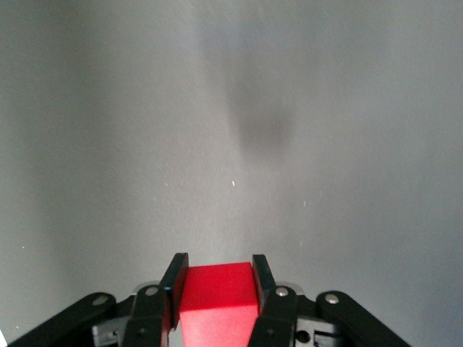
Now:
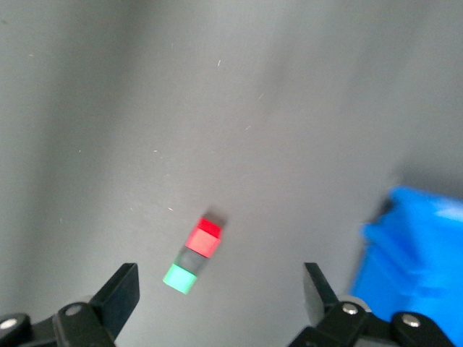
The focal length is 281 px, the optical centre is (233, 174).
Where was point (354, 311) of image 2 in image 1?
on the gripper
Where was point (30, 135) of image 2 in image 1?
hidden
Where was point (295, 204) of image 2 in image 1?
[396, 304]
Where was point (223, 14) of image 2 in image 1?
[214, 119]
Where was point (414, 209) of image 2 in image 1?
out of view
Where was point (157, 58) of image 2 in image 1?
[154, 204]
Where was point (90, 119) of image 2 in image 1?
[111, 290]
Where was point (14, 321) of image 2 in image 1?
on the gripper
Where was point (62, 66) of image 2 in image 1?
[56, 249]
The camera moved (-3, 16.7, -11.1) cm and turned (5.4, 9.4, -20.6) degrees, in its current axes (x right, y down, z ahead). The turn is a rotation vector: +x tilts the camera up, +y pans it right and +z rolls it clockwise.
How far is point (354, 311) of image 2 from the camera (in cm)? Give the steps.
Same point in image 1: it moves with the camera, so can't triangulate
Estimated depth ≈ 10.1 cm
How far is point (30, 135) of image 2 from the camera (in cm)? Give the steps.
Same point in image 1: hidden, so can't triangulate
Estimated depth ≈ 38.6 cm
